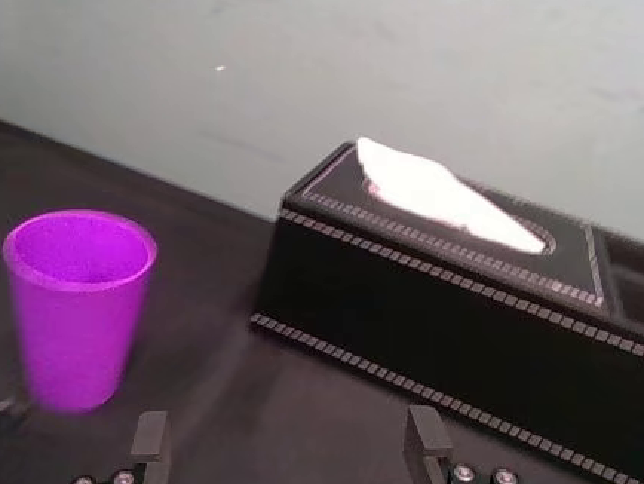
the purple cup estimated length = 9.5cm.
the purple cup est. width = 5.6cm.
the purple cup depth = 23.8cm.
